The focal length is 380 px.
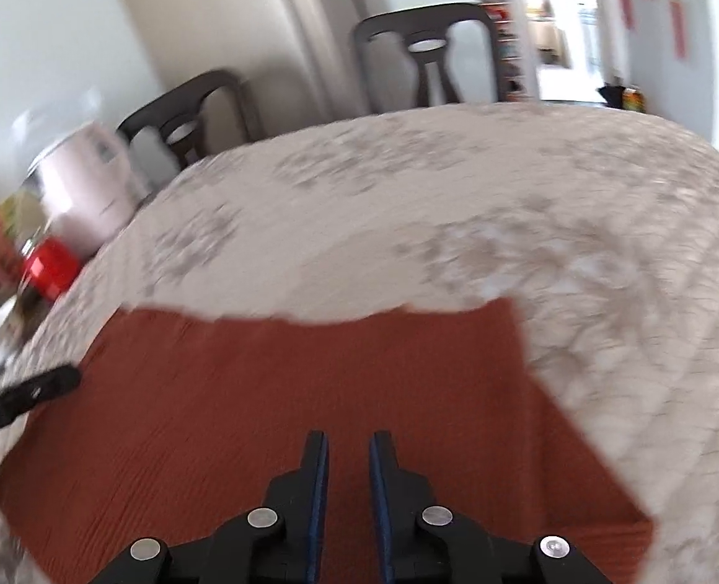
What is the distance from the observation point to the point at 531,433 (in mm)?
117

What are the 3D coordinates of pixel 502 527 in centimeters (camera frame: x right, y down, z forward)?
(4.5, 6.9, 9.3)

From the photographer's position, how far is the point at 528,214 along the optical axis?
0.785 feet

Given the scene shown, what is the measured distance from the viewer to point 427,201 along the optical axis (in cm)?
28.2

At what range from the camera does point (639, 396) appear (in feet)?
0.407

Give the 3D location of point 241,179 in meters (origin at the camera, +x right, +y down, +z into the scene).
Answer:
(-0.145, -0.144, 0.449)

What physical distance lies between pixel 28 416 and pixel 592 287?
395mm

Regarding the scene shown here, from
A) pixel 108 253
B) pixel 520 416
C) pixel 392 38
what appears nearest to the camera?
pixel 520 416

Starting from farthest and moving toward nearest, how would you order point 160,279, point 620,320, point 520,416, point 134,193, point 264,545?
1. point 134,193
2. point 160,279
3. point 620,320
4. point 520,416
5. point 264,545

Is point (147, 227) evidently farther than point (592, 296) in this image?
Yes

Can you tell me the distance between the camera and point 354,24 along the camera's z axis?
931 mm

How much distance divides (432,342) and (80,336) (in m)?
0.325

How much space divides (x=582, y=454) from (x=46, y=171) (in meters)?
0.675

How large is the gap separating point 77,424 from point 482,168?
36.1 cm

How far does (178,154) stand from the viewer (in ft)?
2.587

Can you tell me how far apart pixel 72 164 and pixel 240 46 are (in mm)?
697

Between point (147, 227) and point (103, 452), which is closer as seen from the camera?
point (103, 452)

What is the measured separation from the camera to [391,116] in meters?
0.481

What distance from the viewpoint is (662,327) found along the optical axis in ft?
0.471

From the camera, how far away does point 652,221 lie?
0.664ft

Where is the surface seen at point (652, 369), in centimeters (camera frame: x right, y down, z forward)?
(13.1, 2.9, 13.0)

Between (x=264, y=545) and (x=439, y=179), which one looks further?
(x=439, y=179)

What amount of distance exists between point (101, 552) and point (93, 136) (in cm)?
63.5
